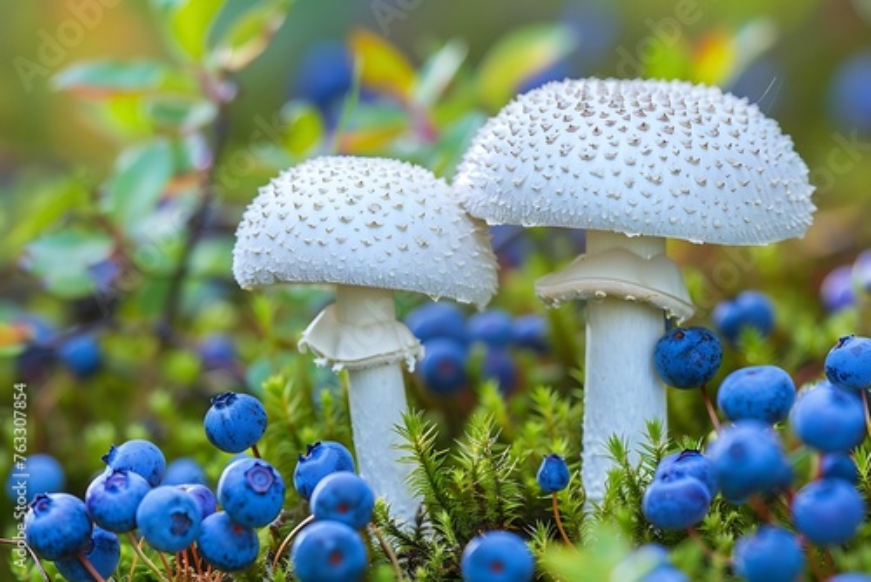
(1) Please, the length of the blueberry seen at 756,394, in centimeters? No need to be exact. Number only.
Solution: 1
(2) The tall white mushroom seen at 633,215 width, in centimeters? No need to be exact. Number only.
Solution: 5
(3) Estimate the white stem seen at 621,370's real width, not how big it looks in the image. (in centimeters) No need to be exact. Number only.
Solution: 1
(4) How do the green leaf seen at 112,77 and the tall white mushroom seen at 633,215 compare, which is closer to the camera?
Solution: tall white mushroom
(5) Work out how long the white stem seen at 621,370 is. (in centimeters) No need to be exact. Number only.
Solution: 4
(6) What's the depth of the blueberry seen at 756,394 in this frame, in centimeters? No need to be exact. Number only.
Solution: 20
